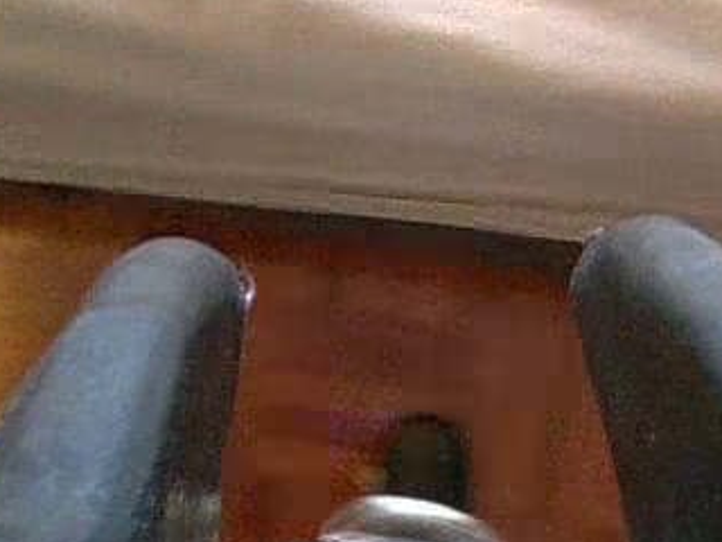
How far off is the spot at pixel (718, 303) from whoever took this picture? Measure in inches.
The depth is 3 in.
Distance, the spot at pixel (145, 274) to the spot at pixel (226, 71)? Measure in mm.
Just about 251 mm.
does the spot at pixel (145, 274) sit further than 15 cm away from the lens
No
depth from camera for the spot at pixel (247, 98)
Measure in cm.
Its depth is about 34 cm.
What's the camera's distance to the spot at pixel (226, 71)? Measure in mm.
321 mm from the camera.
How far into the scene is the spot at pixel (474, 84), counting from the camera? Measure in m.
It's roughly 0.31 m from the lens.
